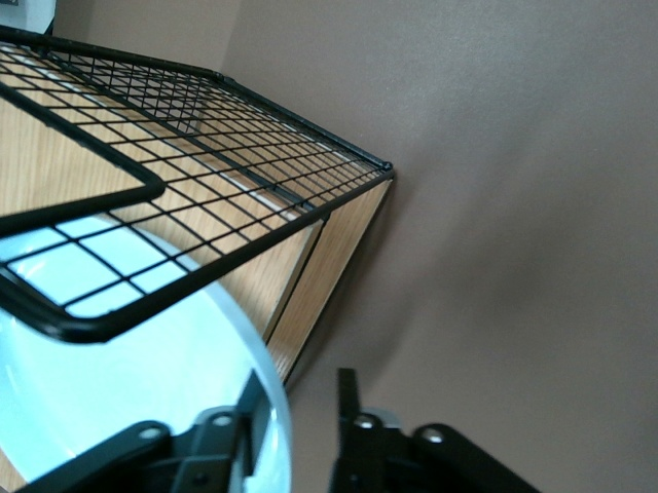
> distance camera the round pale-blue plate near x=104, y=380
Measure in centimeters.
About 20.6 centimeters from the camera.
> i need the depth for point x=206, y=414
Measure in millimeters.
I'd estimate 125 millimeters.
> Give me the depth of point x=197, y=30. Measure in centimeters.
Depth: 30.1 centimeters.
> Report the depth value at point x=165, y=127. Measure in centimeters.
Roughly 16.1 centimeters.
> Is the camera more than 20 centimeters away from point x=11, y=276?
no
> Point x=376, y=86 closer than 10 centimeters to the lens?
no
